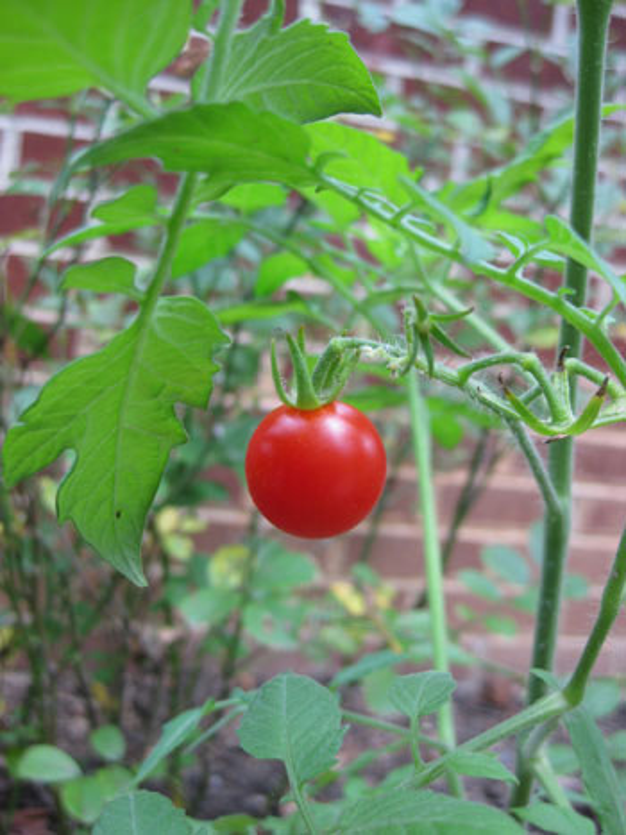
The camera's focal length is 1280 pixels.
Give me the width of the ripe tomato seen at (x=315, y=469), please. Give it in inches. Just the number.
1.0
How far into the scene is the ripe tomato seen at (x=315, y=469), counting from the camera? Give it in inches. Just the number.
9.1
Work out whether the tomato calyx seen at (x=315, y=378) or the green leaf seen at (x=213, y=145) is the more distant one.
tomato calyx
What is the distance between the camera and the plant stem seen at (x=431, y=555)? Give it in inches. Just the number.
13.1
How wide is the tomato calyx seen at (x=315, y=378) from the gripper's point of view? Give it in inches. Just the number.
0.7
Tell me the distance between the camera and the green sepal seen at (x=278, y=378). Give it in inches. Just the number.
9.0
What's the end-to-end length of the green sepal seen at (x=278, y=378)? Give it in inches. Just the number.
0.5
